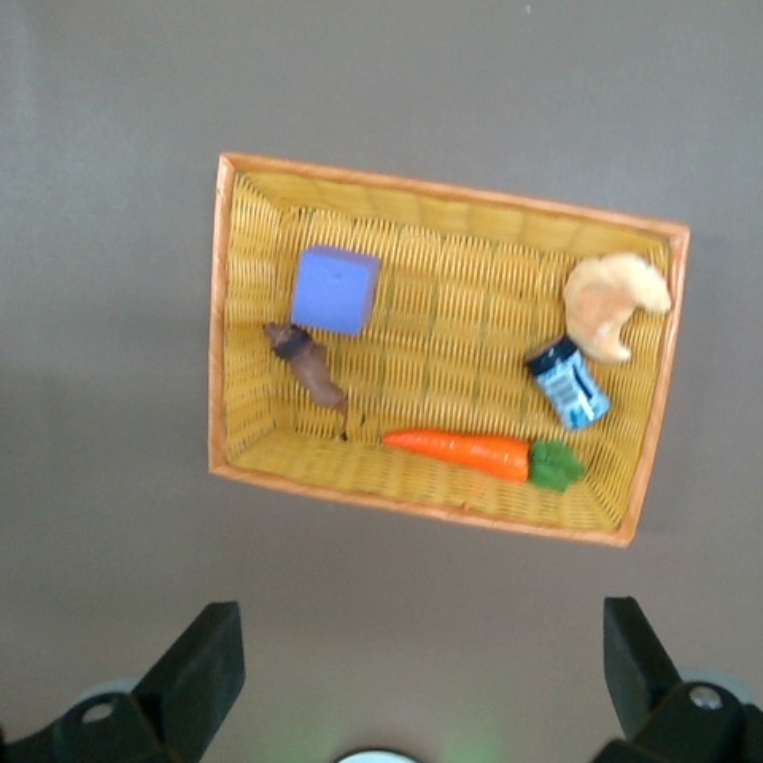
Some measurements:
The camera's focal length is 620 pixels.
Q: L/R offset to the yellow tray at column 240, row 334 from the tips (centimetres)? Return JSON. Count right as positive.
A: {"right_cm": -19}
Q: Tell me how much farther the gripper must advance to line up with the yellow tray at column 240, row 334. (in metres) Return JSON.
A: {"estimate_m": 0.39}
